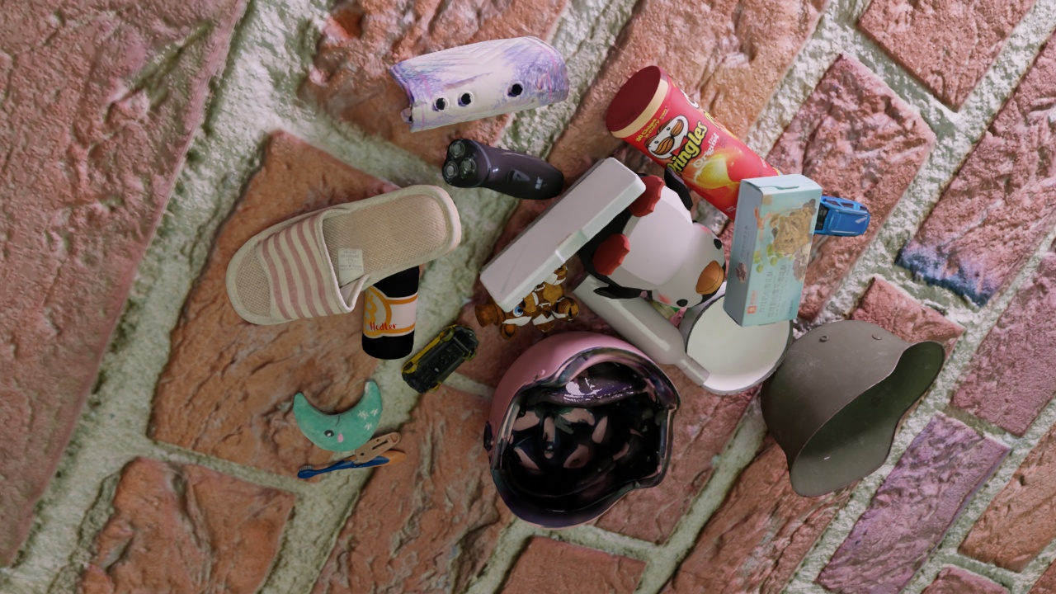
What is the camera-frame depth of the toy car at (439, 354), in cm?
91.8
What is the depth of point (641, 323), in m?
0.897
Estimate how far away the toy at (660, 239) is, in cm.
88.3
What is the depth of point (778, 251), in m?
0.849
